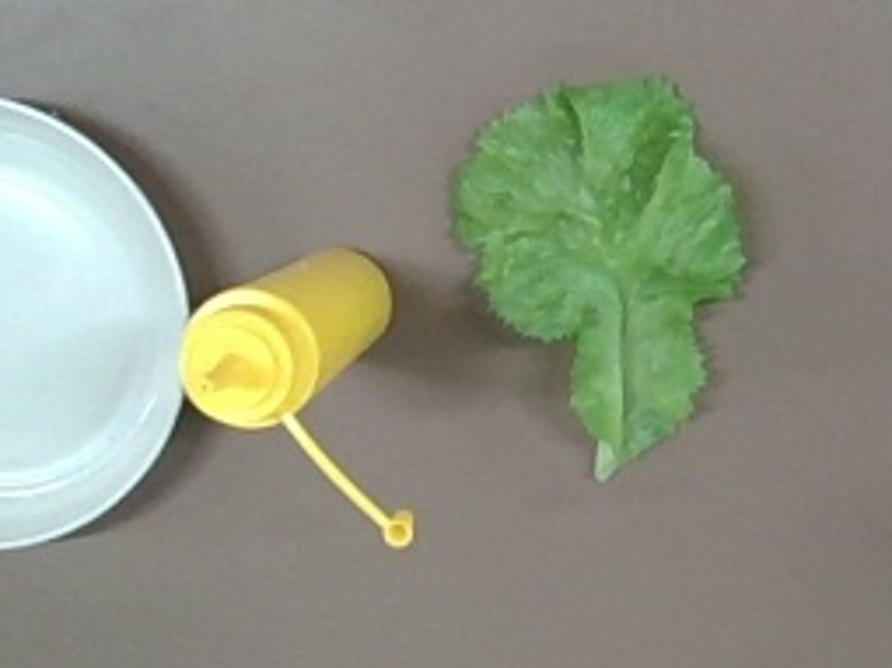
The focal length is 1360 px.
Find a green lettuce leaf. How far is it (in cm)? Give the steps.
Position in the image: (596, 222)
Opposite edges: (534, 102), (692, 406)
Apparent size = sqrt((692 - 534)^2 + (406 - 102)^2) = 343 px
Physical size ≈ 14.6 cm
Depth = focal length * physical size / apparent size = 1360 * 14.6 / 343 = 57.9 cm
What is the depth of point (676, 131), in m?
0.57
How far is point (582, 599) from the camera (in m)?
0.61
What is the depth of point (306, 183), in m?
0.59
